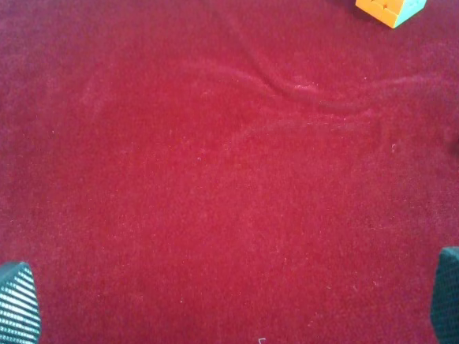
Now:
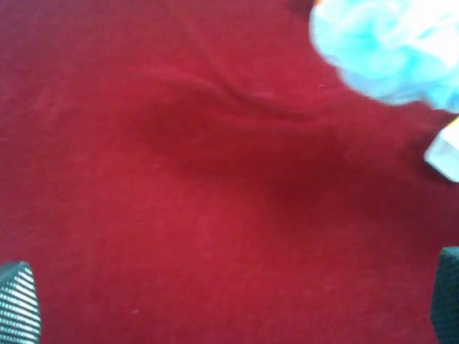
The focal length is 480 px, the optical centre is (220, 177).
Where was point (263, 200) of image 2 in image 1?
[307, 194]
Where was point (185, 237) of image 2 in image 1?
[229, 230]
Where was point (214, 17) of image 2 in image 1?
[255, 11]
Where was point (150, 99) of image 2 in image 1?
[192, 93]
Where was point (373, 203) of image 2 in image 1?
[421, 198]
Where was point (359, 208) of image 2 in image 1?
[406, 203]
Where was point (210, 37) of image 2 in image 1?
[250, 30]
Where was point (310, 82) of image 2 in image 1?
[353, 75]
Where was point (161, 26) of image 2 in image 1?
[201, 20]
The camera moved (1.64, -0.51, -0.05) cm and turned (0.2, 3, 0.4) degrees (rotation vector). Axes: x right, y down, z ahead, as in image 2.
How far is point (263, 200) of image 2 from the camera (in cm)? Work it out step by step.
Same point in image 1: (307, 194)
Lens distortion: small
Without the rotation = (307, 194) rotated by (-0.2, -3, -0.4) degrees = (281, 195)
Shift in x = 281 - 263 = 18 px
Pixels from centre = 281 - 220 = 61 px
Depth = (focal length · move right - pixels from centre · move ahead) / shift = (480 · 1.64 - 61 · (-0.05)) / 18 = (787.2 - (-3.05)) / 18 = 790.25 / 18 = 43.9 cm
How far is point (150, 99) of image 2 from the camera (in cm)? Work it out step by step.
Same point in image 1: (192, 93)
Lens distortion: small
Without the rotation = (192, 93) rotated by (-0.2, -3, -0.4) degrees = (166, 95)
Shift in x = 166 - 150 = 16 px
Pixels from centre = 166 - 220 = -54 px
Depth = (focal length · move right - pixels from centre · move ahead) / shift = (480 · 1.64 - (-54) · (-0.05)) / 16 = (787.2 - 2.7) / 16 = 784.5 / 16 = 49.0 cm
